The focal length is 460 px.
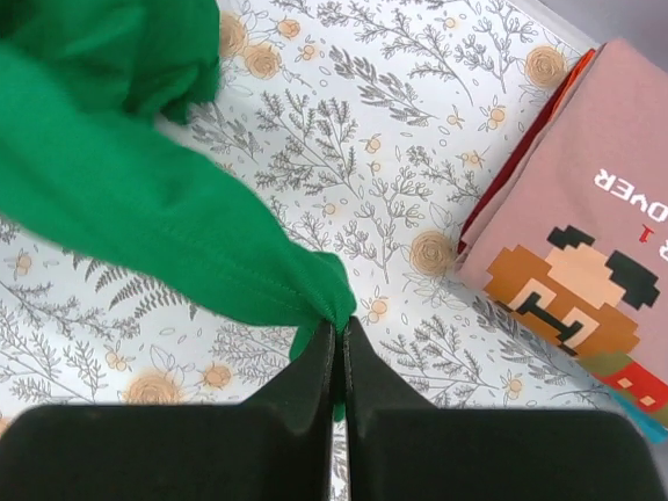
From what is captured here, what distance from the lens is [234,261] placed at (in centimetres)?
15.8

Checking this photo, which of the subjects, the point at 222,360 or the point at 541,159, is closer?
the point at 541,159

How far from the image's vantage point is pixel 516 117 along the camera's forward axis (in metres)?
0.409

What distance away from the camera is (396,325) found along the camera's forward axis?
388 millimetres

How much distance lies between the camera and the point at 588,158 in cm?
32.2

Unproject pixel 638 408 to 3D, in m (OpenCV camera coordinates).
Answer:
(0.223, 0.116, 0.321)

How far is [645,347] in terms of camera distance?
11.94 inches

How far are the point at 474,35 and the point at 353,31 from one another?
11.1 centimetres

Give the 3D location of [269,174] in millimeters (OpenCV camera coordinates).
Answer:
(-55, -64, 392)

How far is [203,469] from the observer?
3.1cm

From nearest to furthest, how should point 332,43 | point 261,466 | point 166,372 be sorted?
point 261,466
point 166,372
point 332,43

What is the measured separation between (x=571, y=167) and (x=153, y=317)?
1.127ft

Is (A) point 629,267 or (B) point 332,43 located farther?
(B) point 332,43

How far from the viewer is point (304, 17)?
405mm

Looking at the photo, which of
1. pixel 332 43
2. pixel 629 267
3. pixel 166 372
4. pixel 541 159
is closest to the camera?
pixel 629 267

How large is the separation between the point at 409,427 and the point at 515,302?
0.310m

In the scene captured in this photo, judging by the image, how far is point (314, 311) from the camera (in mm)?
148

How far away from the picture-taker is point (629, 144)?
321 millimetres

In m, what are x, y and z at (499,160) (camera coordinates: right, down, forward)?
(0.147, -0.080, 0.404)

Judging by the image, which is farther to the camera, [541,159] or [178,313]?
[178,313]

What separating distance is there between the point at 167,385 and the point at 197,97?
0.239 metres

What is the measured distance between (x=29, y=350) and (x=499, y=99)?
0.453 m

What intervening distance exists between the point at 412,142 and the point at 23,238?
1.098 feet
